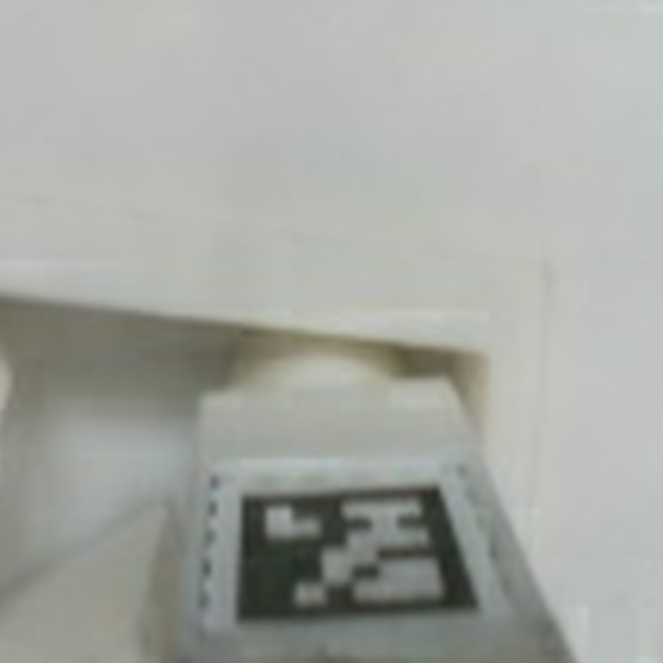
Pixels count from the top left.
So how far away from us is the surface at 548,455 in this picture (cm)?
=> Approximately 12.3 cm.
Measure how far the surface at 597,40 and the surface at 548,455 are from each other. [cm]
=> Approximately 2.9 cm.
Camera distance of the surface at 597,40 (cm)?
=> Approximately 11.7 cm.
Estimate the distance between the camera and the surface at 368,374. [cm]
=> Approximately 12.4 cm.
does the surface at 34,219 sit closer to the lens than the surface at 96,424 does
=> Yes.
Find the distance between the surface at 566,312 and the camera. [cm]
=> Approximately 12.1 cm.
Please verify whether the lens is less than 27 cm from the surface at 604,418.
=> Yes.
